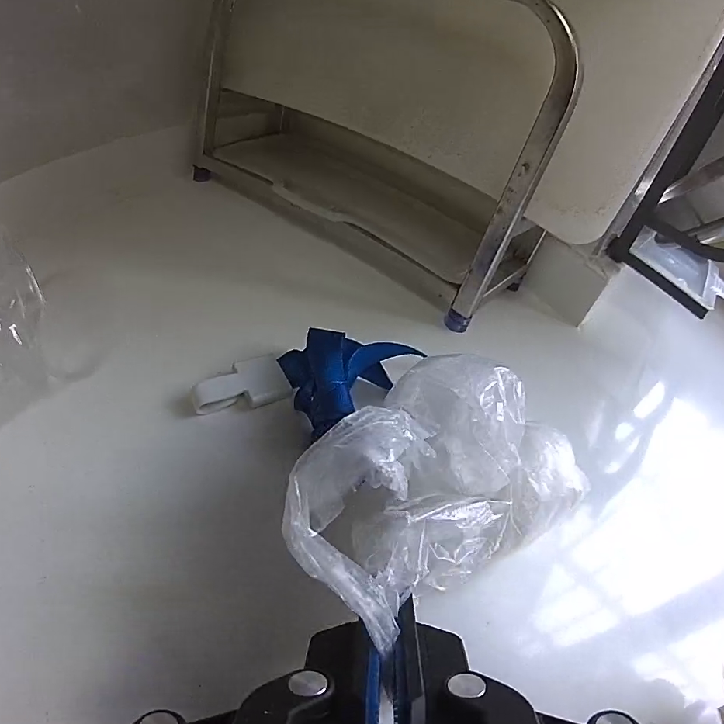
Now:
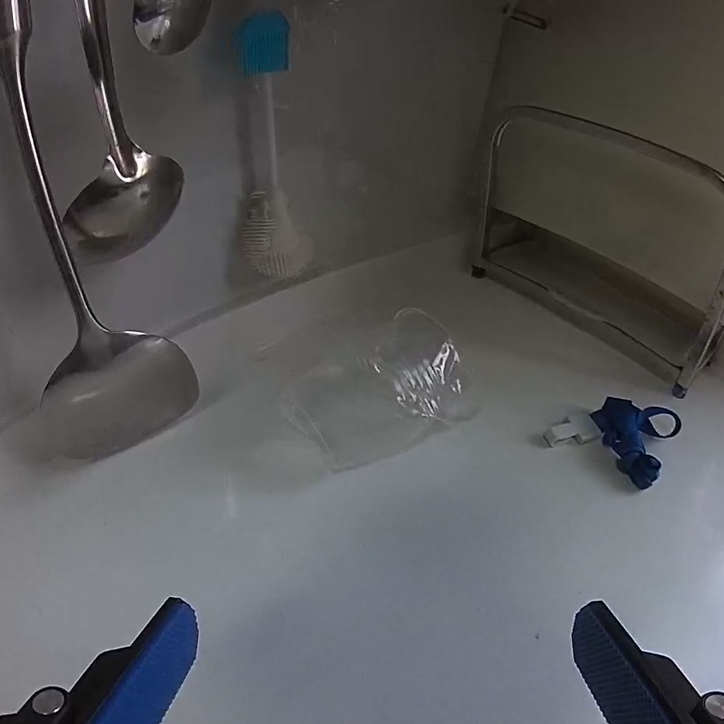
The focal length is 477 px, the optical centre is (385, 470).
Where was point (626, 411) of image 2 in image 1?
[328, 349]
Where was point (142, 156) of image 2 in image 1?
out of view
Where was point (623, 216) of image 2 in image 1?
[382, 69]
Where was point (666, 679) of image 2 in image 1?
on the gripper
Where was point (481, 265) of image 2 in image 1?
[204, 165]
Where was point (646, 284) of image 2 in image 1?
[430, 179]
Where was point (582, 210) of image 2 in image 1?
[327, 71]
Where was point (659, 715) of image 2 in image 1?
on the gripper
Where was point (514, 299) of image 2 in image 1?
[239, 203]
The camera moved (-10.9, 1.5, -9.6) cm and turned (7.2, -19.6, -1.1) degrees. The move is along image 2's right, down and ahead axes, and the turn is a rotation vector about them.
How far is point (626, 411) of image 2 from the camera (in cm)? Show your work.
Match in image 1: (328, 349)
Lens distortion: too large to triangulate
Depth by eye: about 26.6 cm
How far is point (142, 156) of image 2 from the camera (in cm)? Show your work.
Match in image 1: out of view, so can't triangulate
Depth by eye: about 16.0 cm
